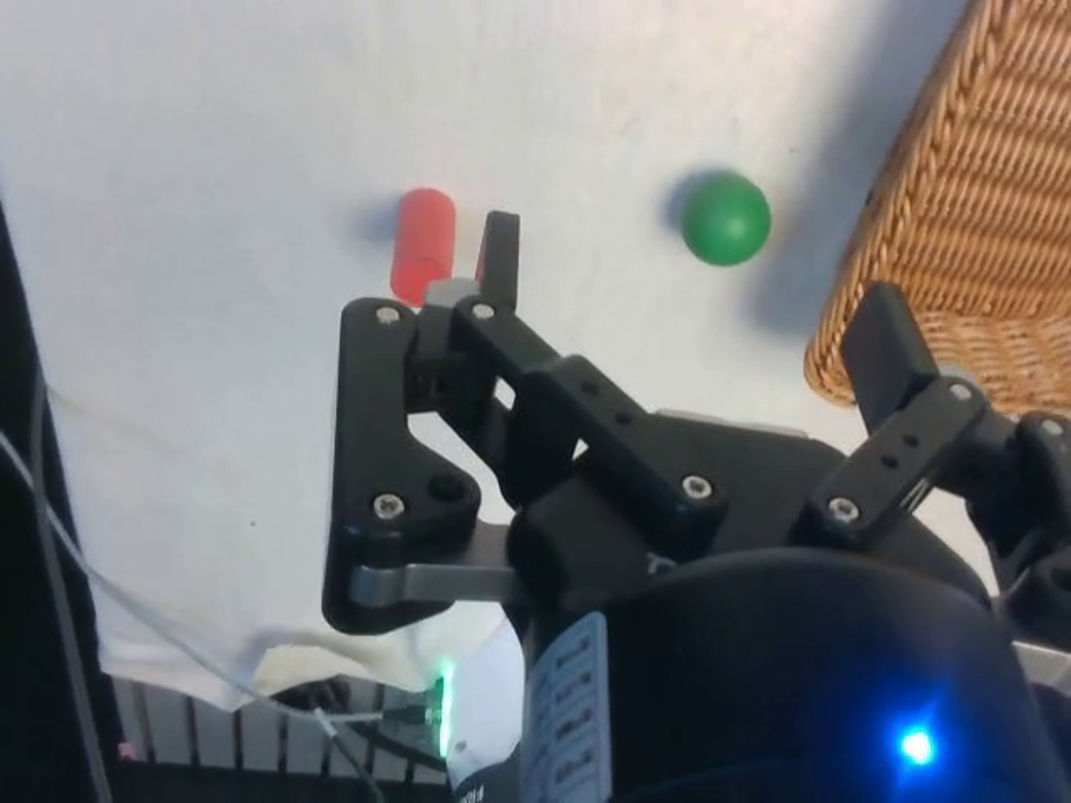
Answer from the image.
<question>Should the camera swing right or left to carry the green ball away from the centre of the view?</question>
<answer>left</answer>
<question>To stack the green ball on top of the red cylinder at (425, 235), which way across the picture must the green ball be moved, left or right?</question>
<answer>left</answer>
